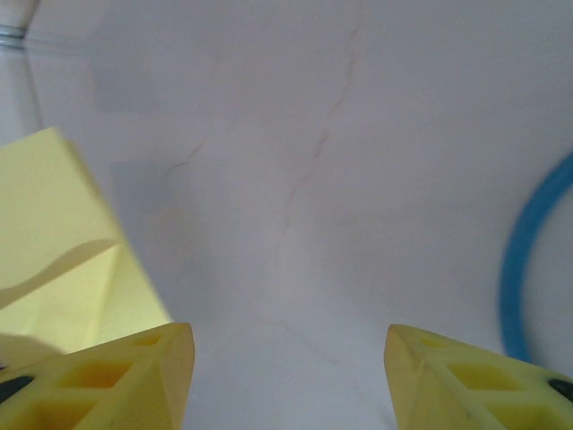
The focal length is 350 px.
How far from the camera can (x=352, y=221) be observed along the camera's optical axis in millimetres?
205

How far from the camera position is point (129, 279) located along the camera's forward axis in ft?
0.857

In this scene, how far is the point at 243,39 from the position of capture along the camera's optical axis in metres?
0.239

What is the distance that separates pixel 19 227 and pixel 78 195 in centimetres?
4.2

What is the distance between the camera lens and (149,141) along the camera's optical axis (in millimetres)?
356

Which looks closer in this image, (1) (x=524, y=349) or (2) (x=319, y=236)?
(1) (x=524, y=349)

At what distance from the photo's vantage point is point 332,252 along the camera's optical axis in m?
0.219

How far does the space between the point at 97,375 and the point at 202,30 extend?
26.2 centimetres

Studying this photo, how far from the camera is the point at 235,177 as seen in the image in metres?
0.271

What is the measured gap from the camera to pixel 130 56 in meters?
0.353

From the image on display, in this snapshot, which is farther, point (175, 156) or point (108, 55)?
point (108, 55)

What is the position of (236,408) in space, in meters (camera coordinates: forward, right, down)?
(0.330, -0.045, 0.182)

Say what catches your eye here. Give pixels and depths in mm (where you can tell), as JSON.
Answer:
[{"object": "blue cable", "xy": [524, 269]}, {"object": "yellow paper", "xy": [54, 242], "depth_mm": 243}]

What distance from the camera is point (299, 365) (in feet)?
0.848

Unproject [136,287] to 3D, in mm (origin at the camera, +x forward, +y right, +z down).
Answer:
(263, -111, 54)

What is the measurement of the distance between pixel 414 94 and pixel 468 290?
97mm

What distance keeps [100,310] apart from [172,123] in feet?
0.555

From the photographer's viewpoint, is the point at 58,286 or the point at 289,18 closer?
the point at 289,18
